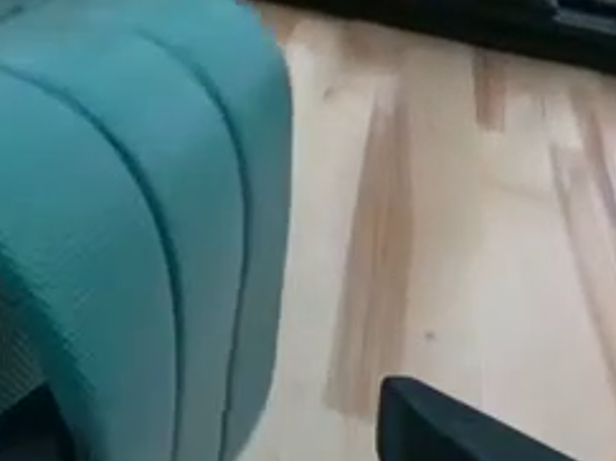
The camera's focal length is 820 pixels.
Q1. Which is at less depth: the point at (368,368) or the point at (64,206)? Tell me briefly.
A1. That's the point at (64,206).

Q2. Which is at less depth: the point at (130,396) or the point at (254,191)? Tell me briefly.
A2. That's the point at (130,396).

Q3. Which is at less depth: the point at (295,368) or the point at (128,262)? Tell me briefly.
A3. That's the point at (128,262).

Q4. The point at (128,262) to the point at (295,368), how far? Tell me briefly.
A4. Just about 13.0 cm.

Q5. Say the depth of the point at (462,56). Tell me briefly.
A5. Roughly 42.6 cm.

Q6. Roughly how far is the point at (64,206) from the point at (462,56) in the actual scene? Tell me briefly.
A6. Close to 36.6 cm.

